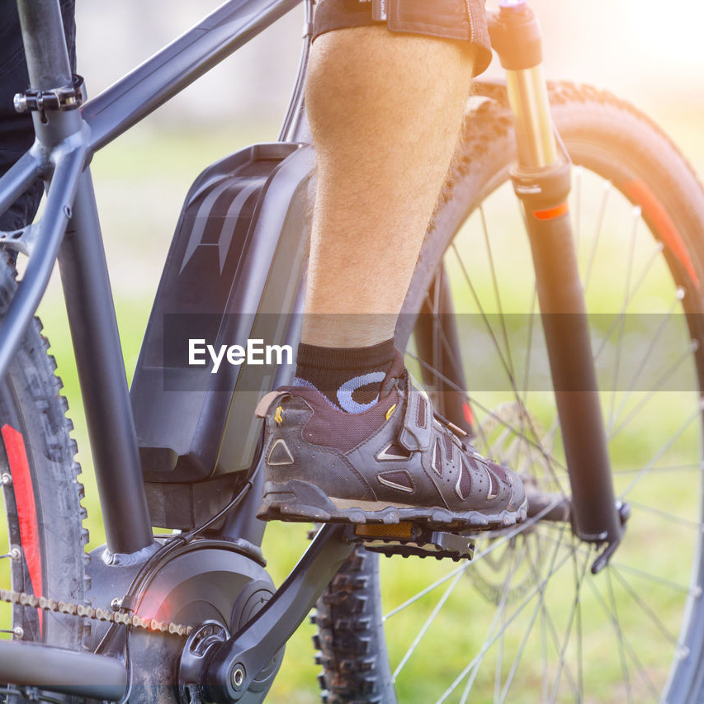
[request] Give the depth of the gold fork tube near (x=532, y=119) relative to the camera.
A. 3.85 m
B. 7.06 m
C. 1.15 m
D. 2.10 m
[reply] D
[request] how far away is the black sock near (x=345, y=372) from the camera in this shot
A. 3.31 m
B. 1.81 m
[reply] B
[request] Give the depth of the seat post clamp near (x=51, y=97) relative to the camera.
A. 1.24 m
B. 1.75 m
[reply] B
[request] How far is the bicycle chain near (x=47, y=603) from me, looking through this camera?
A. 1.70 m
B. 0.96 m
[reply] A
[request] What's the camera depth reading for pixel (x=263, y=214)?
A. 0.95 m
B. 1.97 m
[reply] B
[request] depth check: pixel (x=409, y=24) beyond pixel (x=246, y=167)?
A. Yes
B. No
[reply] B
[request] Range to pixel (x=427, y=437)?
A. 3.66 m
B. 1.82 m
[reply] B
